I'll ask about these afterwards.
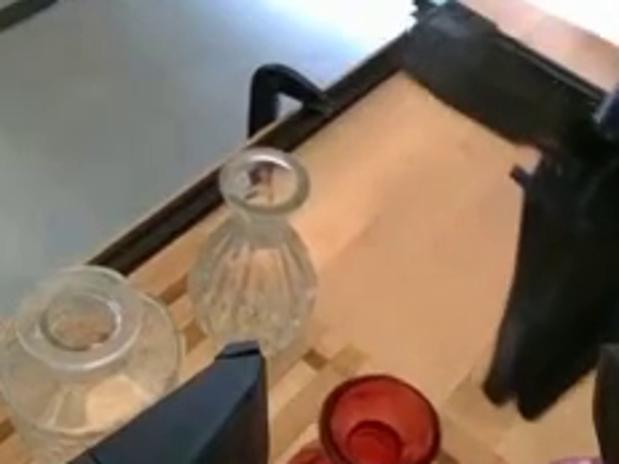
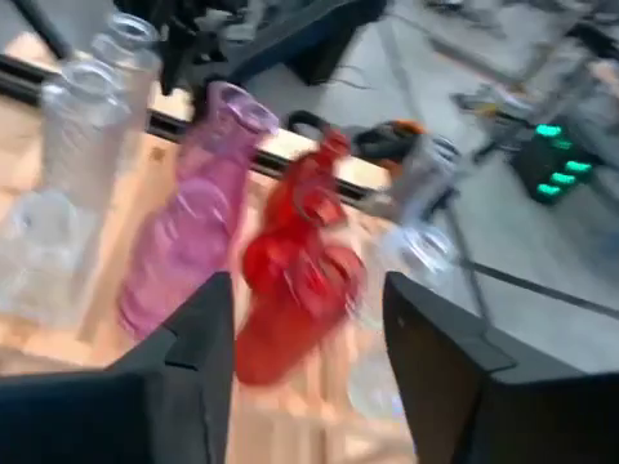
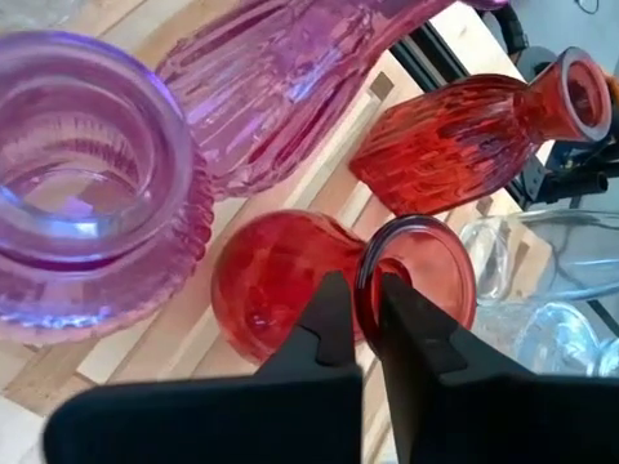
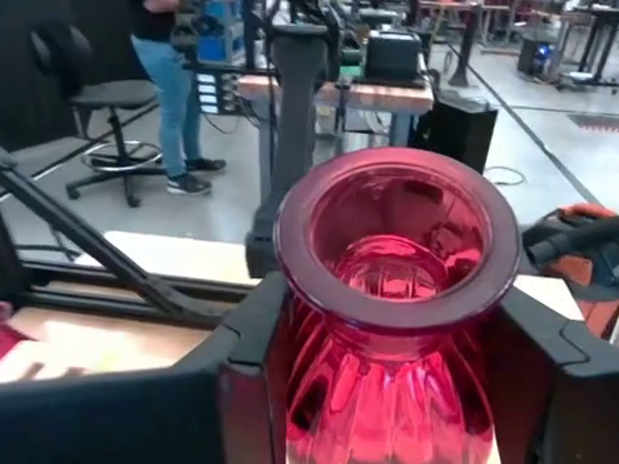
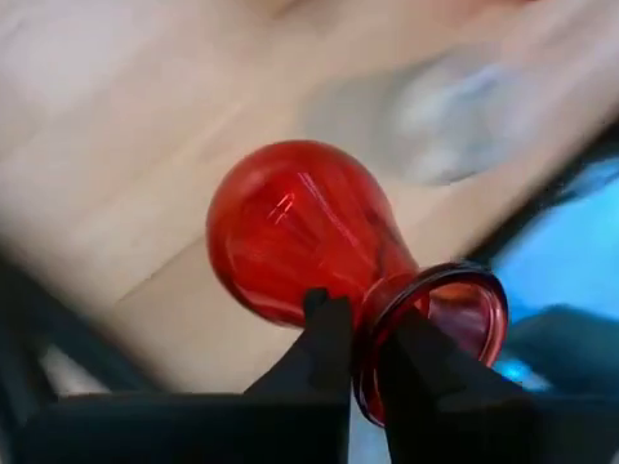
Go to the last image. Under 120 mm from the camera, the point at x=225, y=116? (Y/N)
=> N
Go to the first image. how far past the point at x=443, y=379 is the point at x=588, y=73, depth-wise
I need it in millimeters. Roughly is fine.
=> 226 mm
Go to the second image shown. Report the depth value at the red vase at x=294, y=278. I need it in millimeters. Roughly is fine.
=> 261 mm
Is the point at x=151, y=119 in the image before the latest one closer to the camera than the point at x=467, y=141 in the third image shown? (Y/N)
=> N
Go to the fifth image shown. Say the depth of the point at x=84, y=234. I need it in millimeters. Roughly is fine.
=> 233 mm
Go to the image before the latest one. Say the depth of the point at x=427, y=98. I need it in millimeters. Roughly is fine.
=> 1566 mm
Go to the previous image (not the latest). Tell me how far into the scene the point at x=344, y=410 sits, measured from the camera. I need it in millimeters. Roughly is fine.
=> 86 mm
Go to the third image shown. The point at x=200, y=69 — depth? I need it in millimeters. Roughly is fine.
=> 135 mm
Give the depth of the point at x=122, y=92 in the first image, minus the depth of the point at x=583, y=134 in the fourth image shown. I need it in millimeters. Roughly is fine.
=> -1653 mm
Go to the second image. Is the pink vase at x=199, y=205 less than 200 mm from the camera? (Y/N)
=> N
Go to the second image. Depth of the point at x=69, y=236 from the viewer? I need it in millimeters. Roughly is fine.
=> 245 mm
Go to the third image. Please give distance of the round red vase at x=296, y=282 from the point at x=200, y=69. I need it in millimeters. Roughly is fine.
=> 77 mm
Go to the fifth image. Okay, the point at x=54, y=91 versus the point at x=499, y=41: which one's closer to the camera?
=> the point at x=54, y=91
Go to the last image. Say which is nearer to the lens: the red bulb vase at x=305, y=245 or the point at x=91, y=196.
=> the red bulb vase at x=305, y=245
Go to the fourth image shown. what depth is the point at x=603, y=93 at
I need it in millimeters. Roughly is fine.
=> 4802 mm
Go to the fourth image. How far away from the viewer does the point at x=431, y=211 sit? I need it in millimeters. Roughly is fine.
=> 96 mm
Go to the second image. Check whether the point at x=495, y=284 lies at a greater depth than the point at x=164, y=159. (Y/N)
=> Y
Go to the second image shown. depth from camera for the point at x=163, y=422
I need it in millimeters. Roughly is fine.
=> 43 mm
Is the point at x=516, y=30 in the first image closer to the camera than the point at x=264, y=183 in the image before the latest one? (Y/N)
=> Y
